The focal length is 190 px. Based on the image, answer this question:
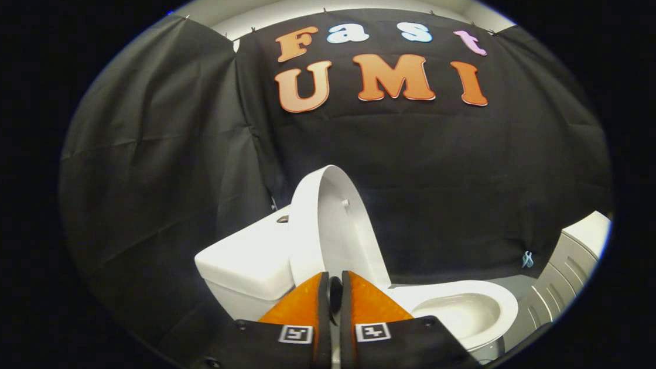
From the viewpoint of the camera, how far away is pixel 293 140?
3.127 feet

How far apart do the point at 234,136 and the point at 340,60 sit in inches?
27.39

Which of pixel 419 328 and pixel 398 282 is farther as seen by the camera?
pixel 398 282

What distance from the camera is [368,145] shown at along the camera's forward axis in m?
0.864

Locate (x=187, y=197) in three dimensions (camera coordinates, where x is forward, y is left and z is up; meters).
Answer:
(0.685, 0.623, -0.054)

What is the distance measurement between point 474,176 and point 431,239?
46.5 cm

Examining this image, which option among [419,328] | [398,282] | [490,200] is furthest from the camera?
[398,282]

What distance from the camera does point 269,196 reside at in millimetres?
1049

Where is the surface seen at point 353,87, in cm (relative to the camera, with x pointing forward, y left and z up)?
(79.6, -11.3, 52.8)

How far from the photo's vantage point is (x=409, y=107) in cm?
76.5

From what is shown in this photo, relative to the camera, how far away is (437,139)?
2.555 ft

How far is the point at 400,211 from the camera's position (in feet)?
3.003

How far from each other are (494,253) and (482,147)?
2.635 ft

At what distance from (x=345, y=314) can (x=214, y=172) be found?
36.22 inches

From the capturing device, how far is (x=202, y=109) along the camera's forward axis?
0.717 meters

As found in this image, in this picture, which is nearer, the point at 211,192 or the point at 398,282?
the point at 211,192

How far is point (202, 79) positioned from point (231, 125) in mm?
361

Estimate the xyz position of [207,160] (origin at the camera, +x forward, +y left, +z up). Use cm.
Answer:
(77.0, 56.8, 13.7)

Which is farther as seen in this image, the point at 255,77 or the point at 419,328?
the point at 255,77

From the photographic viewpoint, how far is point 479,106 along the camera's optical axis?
2.174 ft

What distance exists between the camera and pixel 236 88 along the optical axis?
858 mm

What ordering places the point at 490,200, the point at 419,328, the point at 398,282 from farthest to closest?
the point at 398,282, the point at 490,200, the point at 419,328

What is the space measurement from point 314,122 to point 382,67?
46.8 cm
